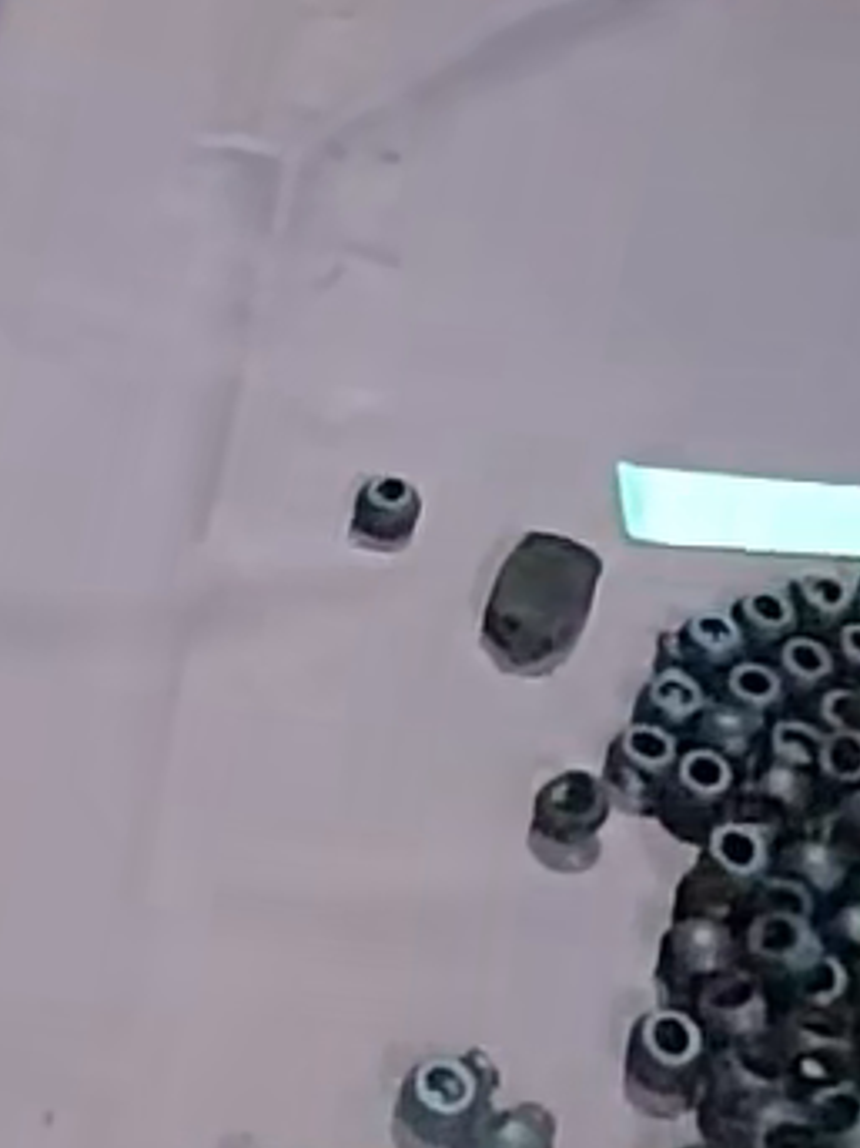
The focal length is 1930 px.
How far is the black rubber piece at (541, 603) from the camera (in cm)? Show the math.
Opposite edges: (565, 536), (510, 671)
Real size ≈ 3.4 cm
Size in pixels = √((565 - 510)² + (671 - 536)²) = 146 px
Distance = focal length × real size / size in pixels = 1930 × 3.4 / 146 = 44.9 cm
